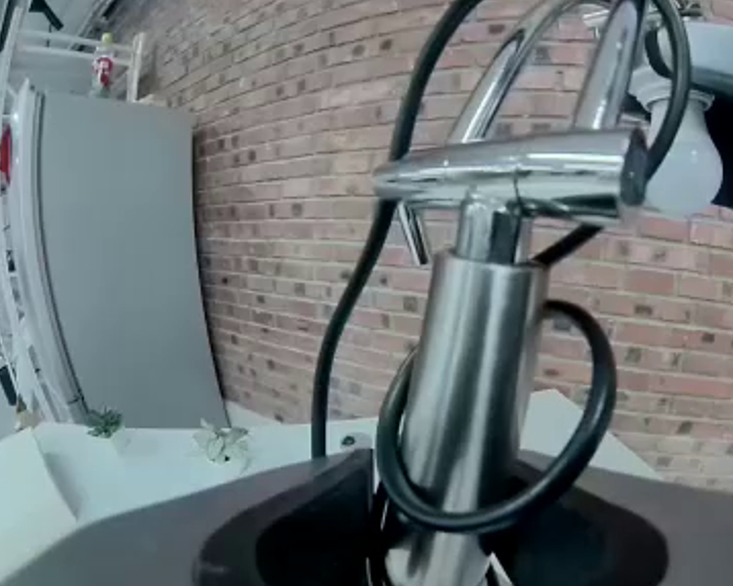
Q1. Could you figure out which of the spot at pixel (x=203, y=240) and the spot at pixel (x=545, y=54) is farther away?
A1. the spot at pixel (x=203, y=240)

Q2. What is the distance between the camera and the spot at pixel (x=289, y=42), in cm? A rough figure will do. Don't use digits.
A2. seventy-nine centimetres

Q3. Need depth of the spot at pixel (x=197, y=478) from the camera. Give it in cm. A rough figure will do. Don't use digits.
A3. forty-four centimetres

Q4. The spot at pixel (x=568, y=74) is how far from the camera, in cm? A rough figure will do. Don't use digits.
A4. forty-eight centimetres

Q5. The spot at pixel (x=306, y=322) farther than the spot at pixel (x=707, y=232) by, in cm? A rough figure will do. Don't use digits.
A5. fifty-seven centimetres

